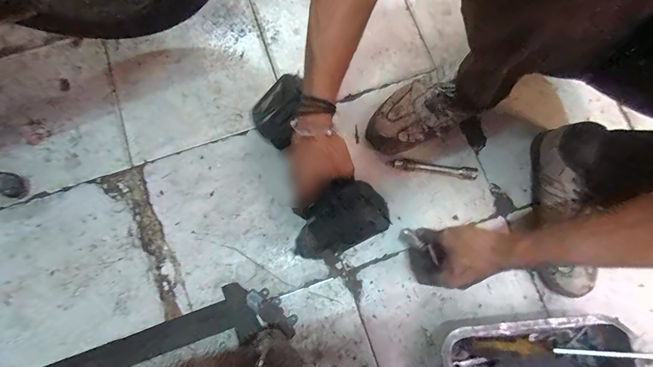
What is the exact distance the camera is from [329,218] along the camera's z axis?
17.73 inches

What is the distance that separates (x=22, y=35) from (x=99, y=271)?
1.598 ft

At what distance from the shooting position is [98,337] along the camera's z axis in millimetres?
515

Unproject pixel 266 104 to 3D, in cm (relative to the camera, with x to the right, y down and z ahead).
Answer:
(-9.6, -12.7, 50.2)

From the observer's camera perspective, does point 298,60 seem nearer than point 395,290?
No

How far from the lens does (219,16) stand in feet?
2.08

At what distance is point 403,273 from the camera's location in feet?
1.76

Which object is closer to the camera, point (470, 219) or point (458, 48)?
point (470, 219)

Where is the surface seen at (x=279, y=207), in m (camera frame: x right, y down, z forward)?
(-0.083, 0.043, 0.554)

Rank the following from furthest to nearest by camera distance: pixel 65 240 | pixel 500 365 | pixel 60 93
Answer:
pixel 60 93
pixel 65 240
pixel 500 365

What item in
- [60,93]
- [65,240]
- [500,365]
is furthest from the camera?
[60,93]

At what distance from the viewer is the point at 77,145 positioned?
57.7 centimetres

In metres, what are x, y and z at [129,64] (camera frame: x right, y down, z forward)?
(-0.386, -0.234, 0.612)

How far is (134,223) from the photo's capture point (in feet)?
1.80

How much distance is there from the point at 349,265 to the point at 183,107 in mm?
423

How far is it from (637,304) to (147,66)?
38.83 inches

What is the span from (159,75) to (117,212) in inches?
10.51

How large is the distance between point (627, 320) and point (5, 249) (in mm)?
1068

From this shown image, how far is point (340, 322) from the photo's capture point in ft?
1.72

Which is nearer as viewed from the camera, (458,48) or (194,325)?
(194,325)

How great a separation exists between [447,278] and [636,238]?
204mm

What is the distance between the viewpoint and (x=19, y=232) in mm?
542

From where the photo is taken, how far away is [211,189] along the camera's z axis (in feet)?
1.85
